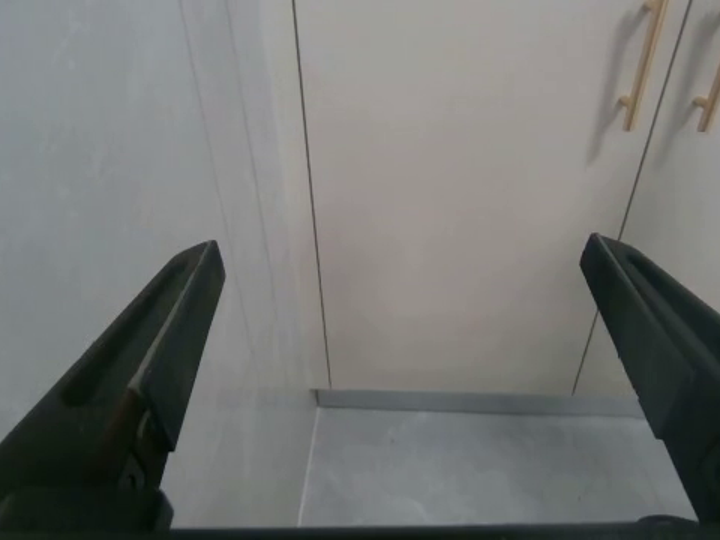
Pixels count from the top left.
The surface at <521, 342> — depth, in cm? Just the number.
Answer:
74.0
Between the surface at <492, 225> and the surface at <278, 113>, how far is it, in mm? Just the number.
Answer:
298
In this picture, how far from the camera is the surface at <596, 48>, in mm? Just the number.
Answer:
501
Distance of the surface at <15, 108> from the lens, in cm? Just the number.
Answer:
19.1
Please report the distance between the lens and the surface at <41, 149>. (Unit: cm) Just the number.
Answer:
20.5
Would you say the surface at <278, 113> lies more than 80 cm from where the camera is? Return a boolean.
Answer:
false
